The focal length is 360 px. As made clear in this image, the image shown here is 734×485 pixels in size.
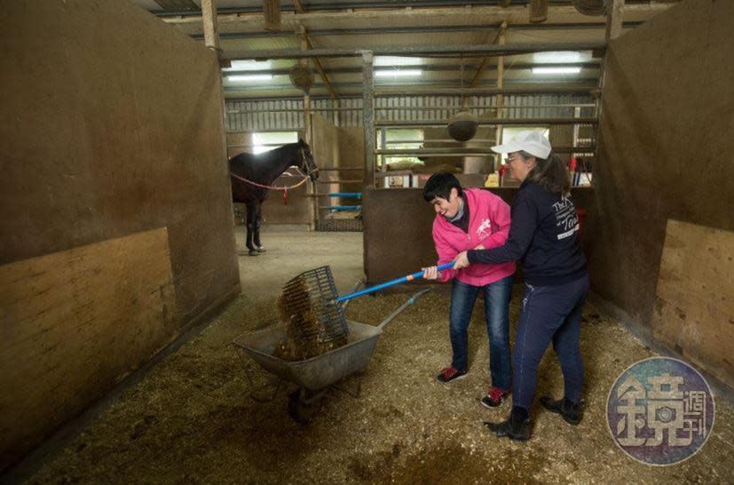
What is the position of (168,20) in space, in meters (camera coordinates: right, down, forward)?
(-4.65, -5.18, 8.31)

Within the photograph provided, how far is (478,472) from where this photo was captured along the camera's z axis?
5.94ft

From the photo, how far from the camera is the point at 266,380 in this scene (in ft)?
8.54

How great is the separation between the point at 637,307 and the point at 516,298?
4.01 feet

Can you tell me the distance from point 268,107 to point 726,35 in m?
15.4

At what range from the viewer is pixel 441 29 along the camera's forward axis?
881 centimetres

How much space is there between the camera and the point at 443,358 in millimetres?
2904

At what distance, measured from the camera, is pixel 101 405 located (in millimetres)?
2268

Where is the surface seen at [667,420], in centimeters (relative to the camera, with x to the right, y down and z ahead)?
(179, 106, 211)

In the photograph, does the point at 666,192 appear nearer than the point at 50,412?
No

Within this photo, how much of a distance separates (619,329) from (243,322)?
142 inches

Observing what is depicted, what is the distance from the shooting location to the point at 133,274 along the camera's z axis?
99.7 inches

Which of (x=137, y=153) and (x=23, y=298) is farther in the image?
(x=137, y=153)

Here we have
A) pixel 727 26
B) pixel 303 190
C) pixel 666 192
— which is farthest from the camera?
pixel 303 190

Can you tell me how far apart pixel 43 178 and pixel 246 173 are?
464cm

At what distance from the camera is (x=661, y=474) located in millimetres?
1775

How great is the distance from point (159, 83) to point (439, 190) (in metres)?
2.43

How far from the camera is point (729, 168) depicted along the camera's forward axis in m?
2.19

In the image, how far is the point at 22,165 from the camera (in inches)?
71.0

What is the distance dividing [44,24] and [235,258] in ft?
9.02

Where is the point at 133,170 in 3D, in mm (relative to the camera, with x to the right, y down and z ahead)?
(-1690, -524, 2574)

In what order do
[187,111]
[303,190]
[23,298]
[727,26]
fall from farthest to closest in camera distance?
[303,190] → [187,111] → [727,26] → [23,298]

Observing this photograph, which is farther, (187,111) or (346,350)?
(187,111)
